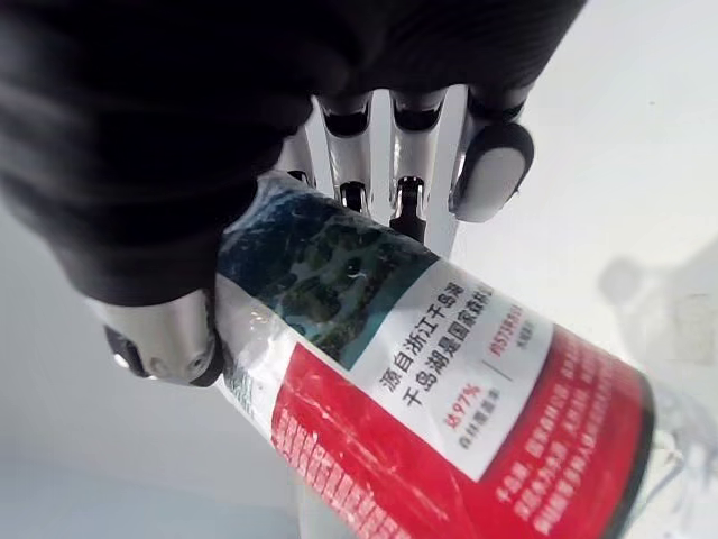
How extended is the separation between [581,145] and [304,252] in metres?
0.298

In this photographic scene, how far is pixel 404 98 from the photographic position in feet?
0.337

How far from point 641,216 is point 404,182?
0.170m

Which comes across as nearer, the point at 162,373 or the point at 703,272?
the point at 162,373

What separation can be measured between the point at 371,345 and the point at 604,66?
0.339m

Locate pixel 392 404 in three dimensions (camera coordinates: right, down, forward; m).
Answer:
(0.008, 0.023, 0.064)

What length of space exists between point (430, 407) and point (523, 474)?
0.058 ft

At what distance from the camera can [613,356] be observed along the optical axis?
2.86 inches

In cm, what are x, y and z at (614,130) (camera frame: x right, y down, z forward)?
(19.3, -10.9, 24.5)

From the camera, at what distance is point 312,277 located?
0.080 metres

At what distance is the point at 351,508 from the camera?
68 millimetres

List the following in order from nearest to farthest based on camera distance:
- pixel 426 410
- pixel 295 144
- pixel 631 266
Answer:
pixel 426 410, pixel 295 144, pixel 631 266

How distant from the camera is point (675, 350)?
168mm

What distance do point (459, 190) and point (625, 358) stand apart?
0.174 m

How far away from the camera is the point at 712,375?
148 millimetres

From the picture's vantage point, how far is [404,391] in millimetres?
64

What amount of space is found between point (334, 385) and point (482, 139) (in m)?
0.072

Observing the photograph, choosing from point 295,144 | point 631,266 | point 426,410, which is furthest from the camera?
point 631,266

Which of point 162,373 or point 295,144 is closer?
point 162,373

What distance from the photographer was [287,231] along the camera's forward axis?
0.090 meters

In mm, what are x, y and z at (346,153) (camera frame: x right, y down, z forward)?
(-1, -52, 138)

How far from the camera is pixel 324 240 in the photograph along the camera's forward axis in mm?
86

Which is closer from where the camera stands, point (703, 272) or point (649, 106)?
point (703, 272)
